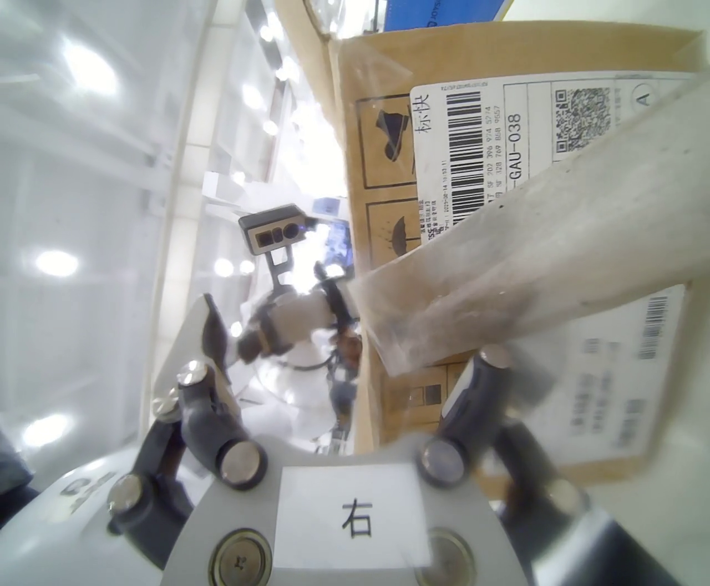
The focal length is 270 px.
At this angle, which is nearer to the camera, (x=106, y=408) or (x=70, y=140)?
(x=70, y=140)

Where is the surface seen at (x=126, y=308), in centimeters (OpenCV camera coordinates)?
(-380.0, 40.8, 448.6)

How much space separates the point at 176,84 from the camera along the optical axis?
427.8 centimetres

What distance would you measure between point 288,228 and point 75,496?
416 mm

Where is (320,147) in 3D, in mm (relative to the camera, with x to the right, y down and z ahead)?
(-656, -3250, 6276)

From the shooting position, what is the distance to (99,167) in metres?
3.470

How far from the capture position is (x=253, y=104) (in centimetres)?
564.6

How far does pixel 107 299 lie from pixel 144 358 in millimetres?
1590

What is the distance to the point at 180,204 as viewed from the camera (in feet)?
15.769

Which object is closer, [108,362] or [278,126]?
[108,362]

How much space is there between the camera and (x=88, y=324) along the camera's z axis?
12.663 ft

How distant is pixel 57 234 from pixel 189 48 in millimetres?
3713

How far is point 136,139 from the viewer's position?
391.3cm

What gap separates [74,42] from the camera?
266.1 centimetres

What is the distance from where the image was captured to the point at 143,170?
417.3 cm

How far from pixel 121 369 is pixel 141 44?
5.224 metres

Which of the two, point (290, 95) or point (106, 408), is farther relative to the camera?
point (290, 95)
